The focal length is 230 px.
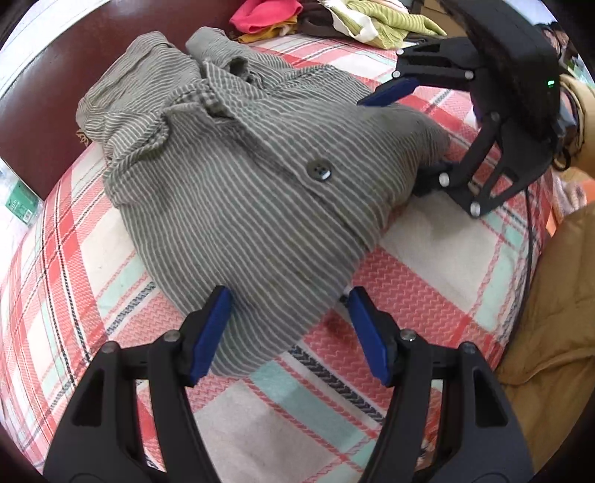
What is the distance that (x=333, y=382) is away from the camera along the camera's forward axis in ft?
0.40

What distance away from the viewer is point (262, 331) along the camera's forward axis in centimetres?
12.2

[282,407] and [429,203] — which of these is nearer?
[282,407]

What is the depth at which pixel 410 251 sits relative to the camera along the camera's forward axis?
0.499 feet

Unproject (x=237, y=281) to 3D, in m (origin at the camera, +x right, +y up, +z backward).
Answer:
(-0.030, -0.024, -0.124)

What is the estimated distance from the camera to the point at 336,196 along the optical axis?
0.11 meters

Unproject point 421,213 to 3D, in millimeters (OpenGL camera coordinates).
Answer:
(105, 20, -164)

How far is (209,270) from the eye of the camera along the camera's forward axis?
5.10 inches

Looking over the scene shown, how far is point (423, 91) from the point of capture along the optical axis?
240 mm

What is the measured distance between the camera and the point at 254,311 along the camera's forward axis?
0.401 ft

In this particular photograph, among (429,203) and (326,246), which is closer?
(326,246)

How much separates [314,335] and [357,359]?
33 millimetres

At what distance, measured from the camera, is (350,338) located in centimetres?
13.4

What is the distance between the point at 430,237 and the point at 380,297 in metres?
0.06

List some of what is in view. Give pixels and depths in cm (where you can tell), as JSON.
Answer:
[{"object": "grey striped button shirt", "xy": [242, 178]}, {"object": "plaid bed cover", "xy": [428, 253], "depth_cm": 14.9}]

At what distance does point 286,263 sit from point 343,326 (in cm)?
6.0

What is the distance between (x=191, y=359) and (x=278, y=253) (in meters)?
0.07
